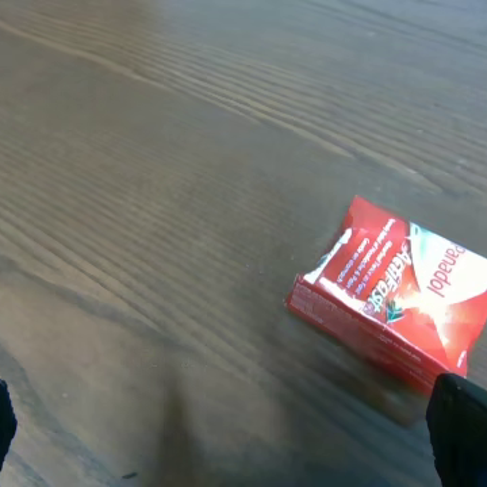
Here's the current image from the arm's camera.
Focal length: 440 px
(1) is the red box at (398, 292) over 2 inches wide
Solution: Yes.
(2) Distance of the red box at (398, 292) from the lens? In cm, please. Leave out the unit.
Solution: 20.3
